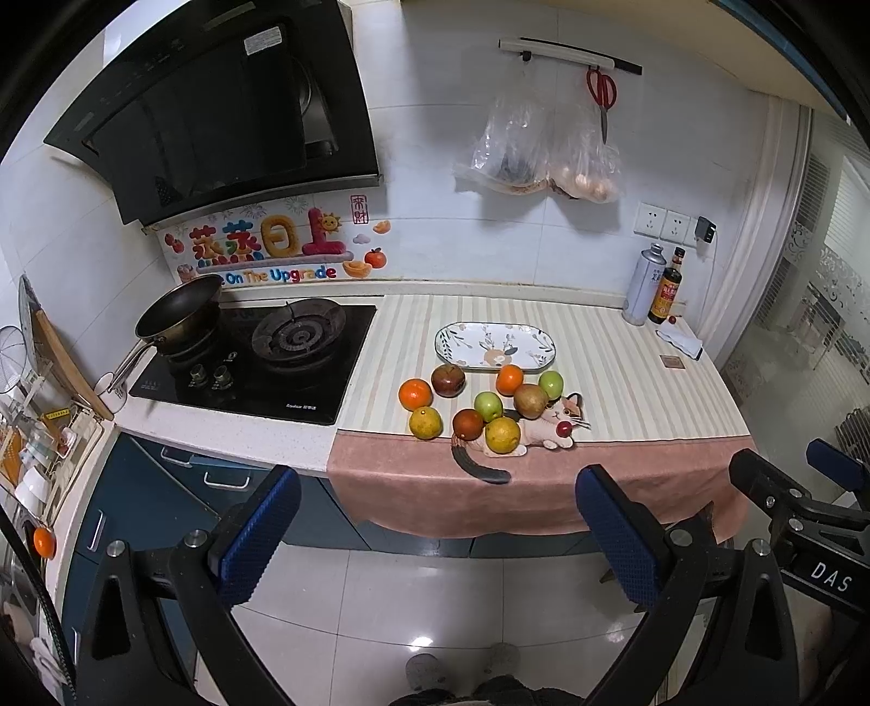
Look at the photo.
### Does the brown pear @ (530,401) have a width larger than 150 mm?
no

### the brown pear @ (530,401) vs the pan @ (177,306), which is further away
the pan

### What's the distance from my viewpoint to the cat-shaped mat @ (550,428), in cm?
61.0 cm

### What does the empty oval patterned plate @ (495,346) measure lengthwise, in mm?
282 mm

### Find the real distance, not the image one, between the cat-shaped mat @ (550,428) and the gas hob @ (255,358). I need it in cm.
70.6 cm

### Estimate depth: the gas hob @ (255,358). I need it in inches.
29.7 in

